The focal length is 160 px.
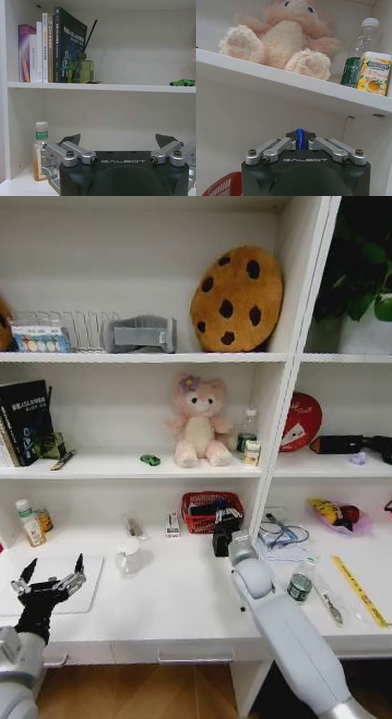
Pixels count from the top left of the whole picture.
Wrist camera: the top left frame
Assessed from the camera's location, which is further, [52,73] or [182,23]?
[182,23]

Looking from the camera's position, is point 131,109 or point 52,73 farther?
point 131,109

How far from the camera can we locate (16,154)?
0.608 m

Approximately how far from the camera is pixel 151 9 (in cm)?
66.4

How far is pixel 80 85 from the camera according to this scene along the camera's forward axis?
50.6 centimetres

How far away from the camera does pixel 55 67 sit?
22.58 inches

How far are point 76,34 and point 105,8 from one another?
17.5 cm

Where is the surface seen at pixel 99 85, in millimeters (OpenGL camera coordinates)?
(6, 37, -496)

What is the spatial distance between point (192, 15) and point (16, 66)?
2.359 ft

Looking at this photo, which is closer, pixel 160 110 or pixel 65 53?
pixel 65 53

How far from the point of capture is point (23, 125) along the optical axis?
2.109ft

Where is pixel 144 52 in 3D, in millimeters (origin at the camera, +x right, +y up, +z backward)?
(204, 197, -690)

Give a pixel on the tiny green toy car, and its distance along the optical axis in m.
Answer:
[183, 82], 0.507 m

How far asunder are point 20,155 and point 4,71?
0.315m

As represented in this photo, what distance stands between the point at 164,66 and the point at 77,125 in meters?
0.479

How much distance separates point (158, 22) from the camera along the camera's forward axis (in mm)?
668

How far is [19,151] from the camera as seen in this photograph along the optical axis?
0.623 meters

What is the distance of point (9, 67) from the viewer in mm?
563
